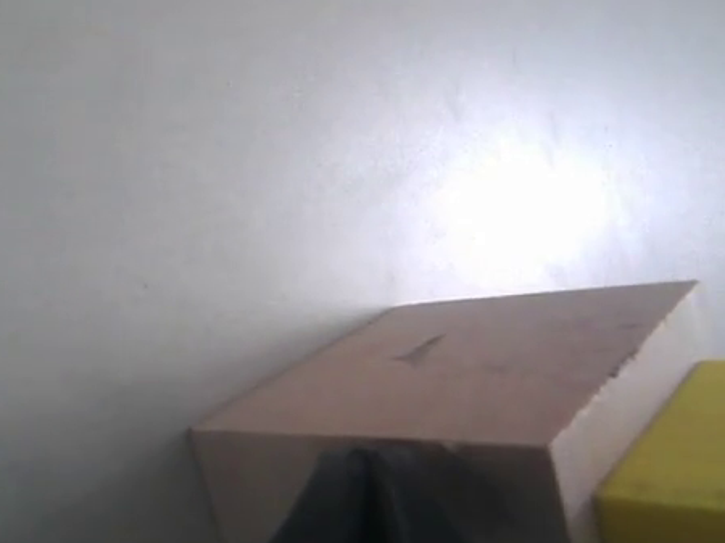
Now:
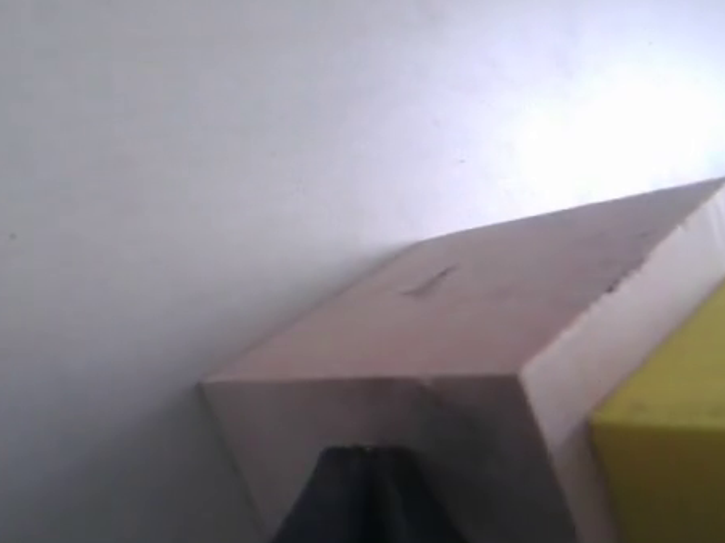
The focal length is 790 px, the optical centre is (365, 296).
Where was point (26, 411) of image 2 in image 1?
[148, 434]
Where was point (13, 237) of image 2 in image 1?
[148, 280]
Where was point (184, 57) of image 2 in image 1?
[278, 131]
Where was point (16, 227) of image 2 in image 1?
[151, 271]
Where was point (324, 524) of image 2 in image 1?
on the gripper
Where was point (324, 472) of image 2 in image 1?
on the gripper
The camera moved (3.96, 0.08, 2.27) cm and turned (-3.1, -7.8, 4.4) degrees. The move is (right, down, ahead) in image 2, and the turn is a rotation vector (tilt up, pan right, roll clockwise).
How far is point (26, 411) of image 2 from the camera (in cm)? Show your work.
Same point in image 1: (148, 434)
Lens distortion: small
Without the rotation = (148, 434) rotated by (3.1, 7.8, -4.4) degrees = (270, 399)
Disparity in x = 270 − 26 = 244 px
Pixels from centre = 270 − 365 = -95 px
Depth = (focal length × move right − pixels from centre × move ahead) / disparity = (790 × 3.96 − (-95) × 2.27) / 244 = (3128.4 − (-215.65)) / 244 = 3344.05 / 244 = 13.7 cm
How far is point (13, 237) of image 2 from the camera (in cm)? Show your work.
Same point in image 1: (148, 280)
Lens distortion: small
Without the rotation = (148, 280) rotated by (3.1, 7.8, -4.4) degrees = (258, 250)
Disparity in x = 258 − 13 = 245 px
Pixels from centre = 258 − 365 = -107 px
Depth = (focal length × move right − pixels from centre × move ahead) / disparity = (790 × 3.96 − (-107) × 2.27) / 245 = (3128.4 − (-242.89)) / 245 = 3371.29 / 245 = 13.8 cm
